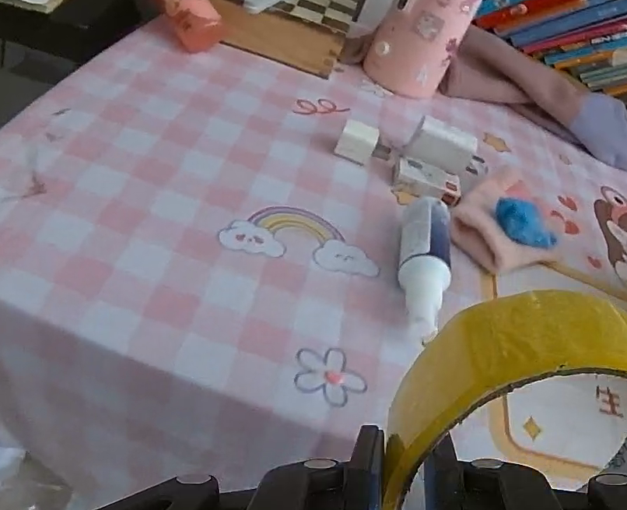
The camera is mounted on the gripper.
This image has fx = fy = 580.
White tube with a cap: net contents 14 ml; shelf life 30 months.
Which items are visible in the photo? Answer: Tape roll, tube, white plugs, cloth, tumbler, books, checkered board
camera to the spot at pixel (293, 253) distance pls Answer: Close to 361 mm.
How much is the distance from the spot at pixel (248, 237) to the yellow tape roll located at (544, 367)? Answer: approx 267 mm
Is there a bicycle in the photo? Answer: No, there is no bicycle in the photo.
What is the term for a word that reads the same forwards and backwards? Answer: Such a word is called a palindrome.
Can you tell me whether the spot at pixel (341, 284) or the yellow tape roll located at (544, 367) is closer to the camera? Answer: The yellow tape roll located at (544, 367), I think.
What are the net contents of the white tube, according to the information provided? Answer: The net contents of the white tube are 14 ml.
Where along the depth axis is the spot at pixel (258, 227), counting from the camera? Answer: Somewhere near 368 mm.
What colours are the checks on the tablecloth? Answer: Pink and white
